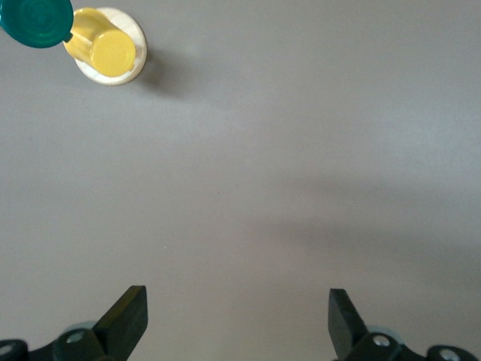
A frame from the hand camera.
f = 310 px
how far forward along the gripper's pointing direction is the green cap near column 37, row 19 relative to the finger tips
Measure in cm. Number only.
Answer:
15.1
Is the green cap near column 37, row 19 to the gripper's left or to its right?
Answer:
left
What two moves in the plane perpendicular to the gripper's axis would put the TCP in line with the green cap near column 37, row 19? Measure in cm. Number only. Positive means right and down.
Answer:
(-20.2, -21.3)
